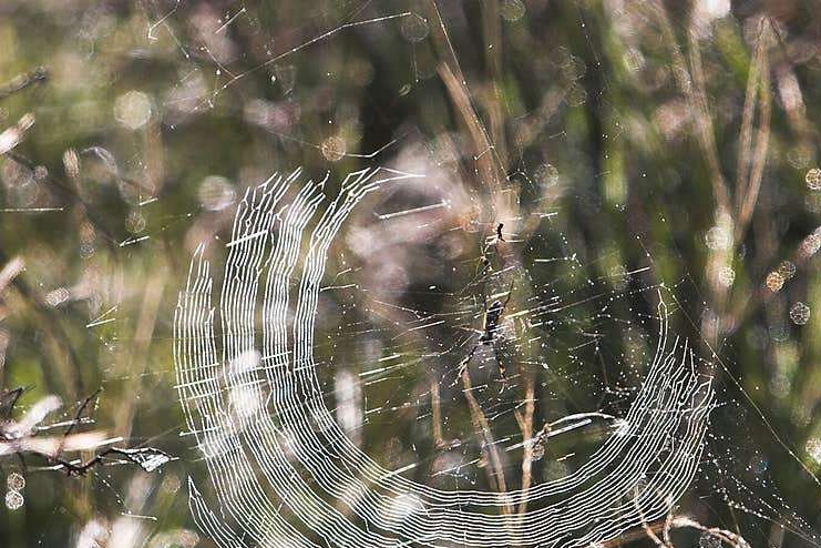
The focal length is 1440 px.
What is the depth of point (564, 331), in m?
0.67
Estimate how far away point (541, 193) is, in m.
0.68
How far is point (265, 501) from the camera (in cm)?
66.4
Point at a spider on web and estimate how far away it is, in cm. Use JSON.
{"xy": [489, 336], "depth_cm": 67.3}
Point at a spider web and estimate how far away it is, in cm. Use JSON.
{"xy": [370, 501], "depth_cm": 67.2}
